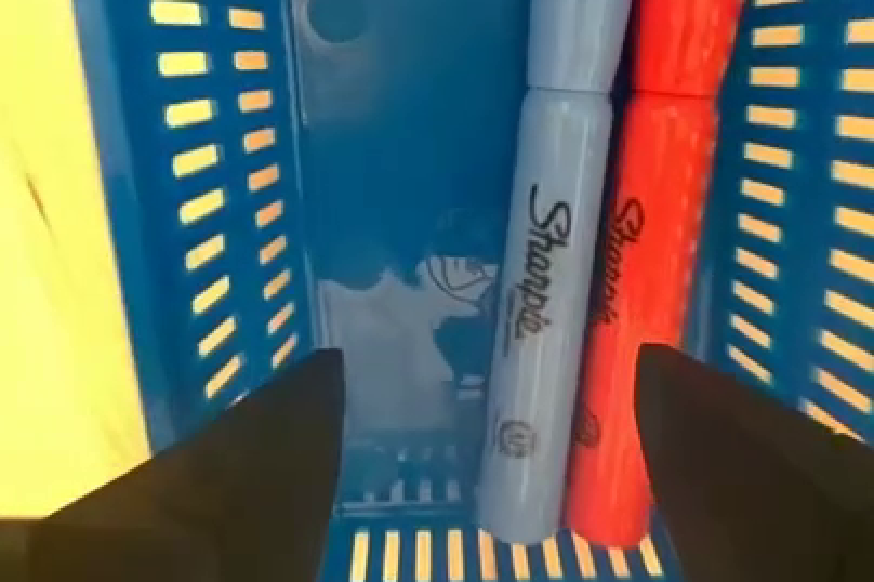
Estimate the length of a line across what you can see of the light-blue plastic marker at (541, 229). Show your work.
Real span ≈ 1.6 cm
Edges: (510, 225), (593, 237)
Apparent span = √((593 − 510)² + (237 − 225)²) = 84 px
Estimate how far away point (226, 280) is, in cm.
11.6
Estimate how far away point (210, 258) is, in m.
0.11
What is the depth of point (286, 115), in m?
0.14
